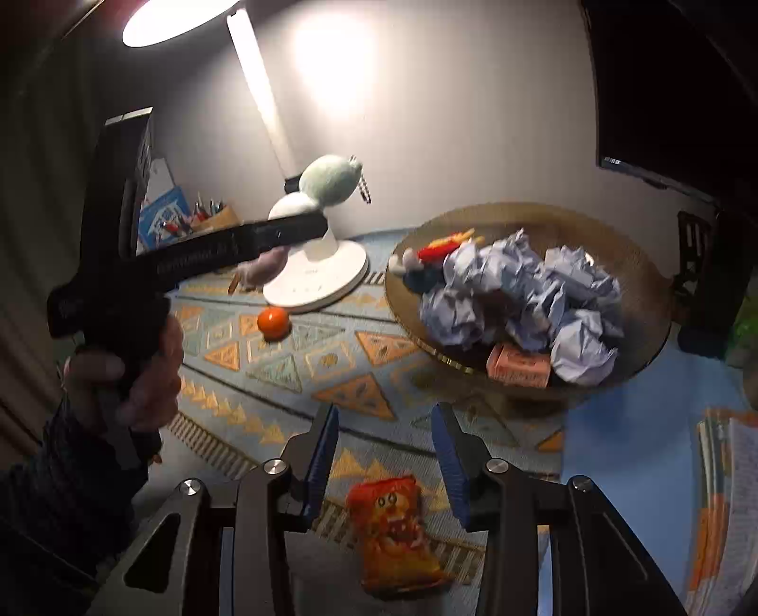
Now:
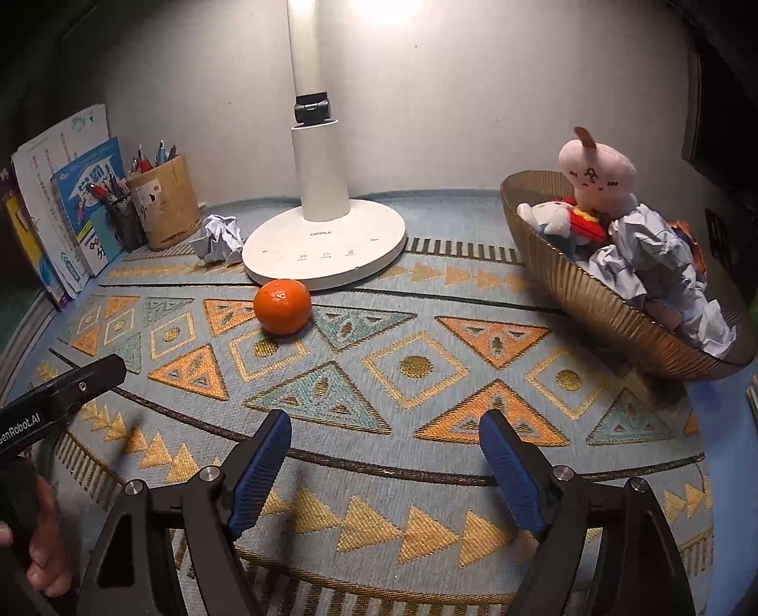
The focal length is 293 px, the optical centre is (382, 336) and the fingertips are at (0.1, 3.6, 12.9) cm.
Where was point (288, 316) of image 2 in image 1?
[273, 328]
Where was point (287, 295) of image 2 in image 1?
[274, 316]
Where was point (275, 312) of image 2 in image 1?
[266, 325]
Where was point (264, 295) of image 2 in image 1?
[263, 315]
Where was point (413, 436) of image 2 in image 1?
[310, 396]
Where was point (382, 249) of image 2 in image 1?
[340, 284]
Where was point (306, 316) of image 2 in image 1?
[285, 328]
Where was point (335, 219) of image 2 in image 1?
[324, 259]
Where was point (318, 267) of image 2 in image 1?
[301, 297]
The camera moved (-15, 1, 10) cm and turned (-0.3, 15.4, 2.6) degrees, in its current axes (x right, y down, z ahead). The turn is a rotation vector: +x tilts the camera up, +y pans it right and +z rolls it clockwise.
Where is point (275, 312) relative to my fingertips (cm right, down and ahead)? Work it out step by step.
In image 1: (266, 325)
Lens distortion: too large to triangulate
Depth ≈ 17.5 cm
Right of the camera ≈ -6.7 cm
Down from the camera ≈ -1.5 cm
From the fingertips = (right, down, depth) - fingertips = (-6.7, -1.5, 17.5) - (0.1, 3.6, 12.9) = (-6.8, -5.1, 4.6) cm
Would the fingertips close on that exact spot? no
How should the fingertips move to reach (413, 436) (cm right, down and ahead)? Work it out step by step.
In image 1: (310, 396)
Lens distortion: small
Without the rotation = (310, 396) rotated by (0.3, -15.4, -2.6) degrees = (222, 406)
Disparity in x = 222 - 413 = -191 px
Pixels from centre = 222 - 382 = -160 px
Depth = (focal length × move right - pixels from centre × move ahead) / disparity = (293 × (-15) - (-160) × 10) / (-191) = (-4395 - (-1600)) / (-191) = -2795 / (-191) = 14.6 cm
Right of the camera ≈ 1.6 cm
Down from the camera ≈ 5.3 cm
From the fingertips = (right, down, depth) - fingertips = (1.6, 5.3, 14.6) - (0.1, 3.6, 12.9) = (1.5, 1.7, 1.7) cm
Would the fingertips close on that exact spot? no
